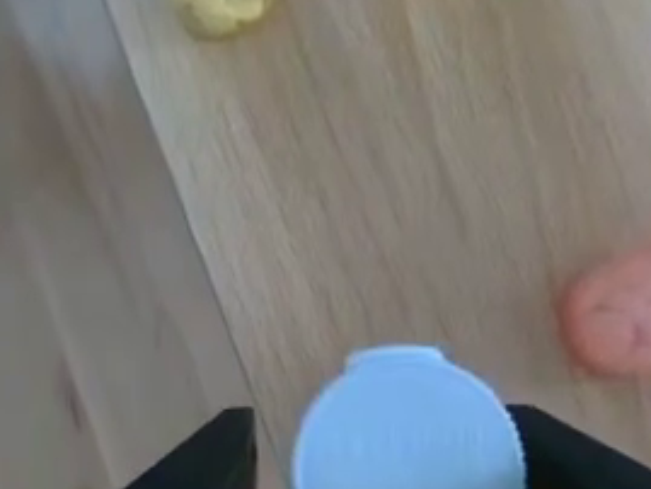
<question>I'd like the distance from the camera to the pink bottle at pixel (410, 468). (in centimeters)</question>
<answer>8.6 cm, roughly.</answer>
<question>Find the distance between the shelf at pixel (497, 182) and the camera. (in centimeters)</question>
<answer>Roughly 15.7 cm.</answer>
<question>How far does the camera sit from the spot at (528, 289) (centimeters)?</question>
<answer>It's about 15.2 cm away.</answer>
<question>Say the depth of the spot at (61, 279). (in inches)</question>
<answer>The camera is 11.7 in from the spot at (61, 279).</answer>
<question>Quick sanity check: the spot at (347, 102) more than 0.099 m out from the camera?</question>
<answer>yes</answer>
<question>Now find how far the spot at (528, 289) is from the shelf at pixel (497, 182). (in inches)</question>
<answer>Somewhere around 0.9 in.</answer>
